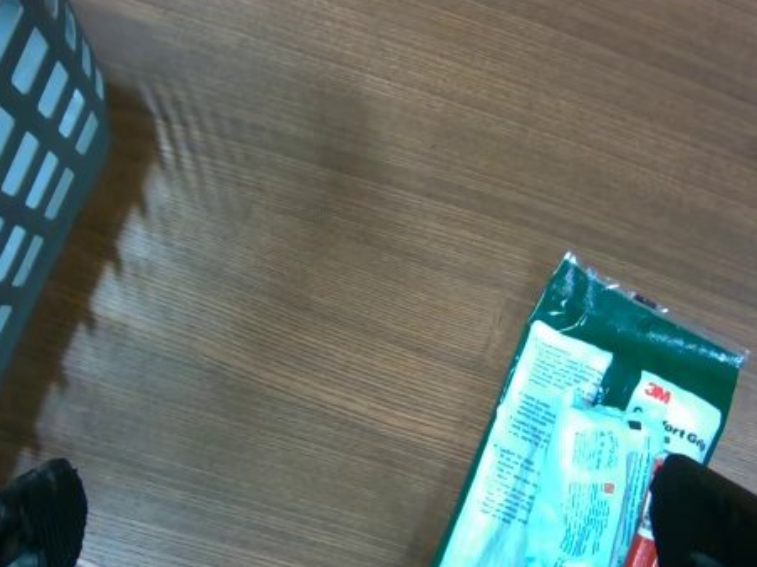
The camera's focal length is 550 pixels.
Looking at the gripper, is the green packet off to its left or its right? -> Looks like right.
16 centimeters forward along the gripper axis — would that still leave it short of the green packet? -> yep
